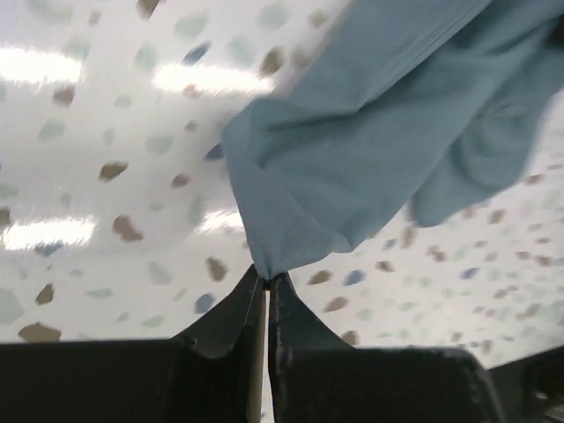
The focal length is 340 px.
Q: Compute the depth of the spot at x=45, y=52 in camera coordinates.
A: Around 17.2 cm.
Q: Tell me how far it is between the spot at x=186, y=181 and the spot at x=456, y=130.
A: Around 18.9 cm.
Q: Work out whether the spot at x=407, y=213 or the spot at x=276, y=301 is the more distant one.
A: The spot at x=407, y=213.
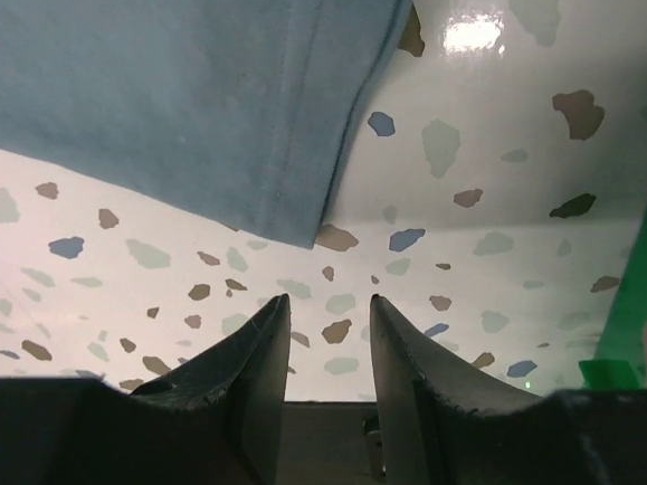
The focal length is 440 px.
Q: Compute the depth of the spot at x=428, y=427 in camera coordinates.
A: Around 5.8 cm.
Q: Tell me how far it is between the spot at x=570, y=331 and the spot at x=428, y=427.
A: Around 17.2 cm.
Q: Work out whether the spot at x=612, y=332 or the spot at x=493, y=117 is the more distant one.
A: The spot at x=612, y=332.
